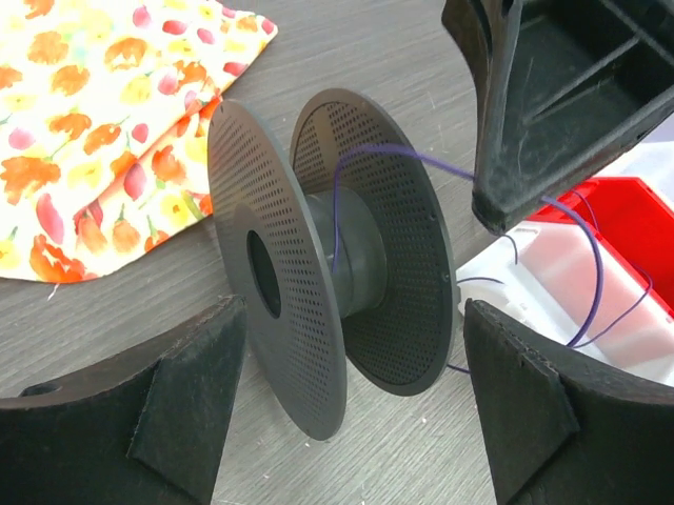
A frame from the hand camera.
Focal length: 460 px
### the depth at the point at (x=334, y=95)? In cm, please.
roughly 26.4 cm

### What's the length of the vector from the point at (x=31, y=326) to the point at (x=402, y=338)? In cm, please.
roughly 25.5 cm

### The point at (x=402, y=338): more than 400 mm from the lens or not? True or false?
false

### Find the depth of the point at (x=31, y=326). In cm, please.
roughly 32.1 cm

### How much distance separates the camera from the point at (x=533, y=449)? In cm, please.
roughly 8.9 cm

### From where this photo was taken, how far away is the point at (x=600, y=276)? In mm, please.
roughly 387 mm

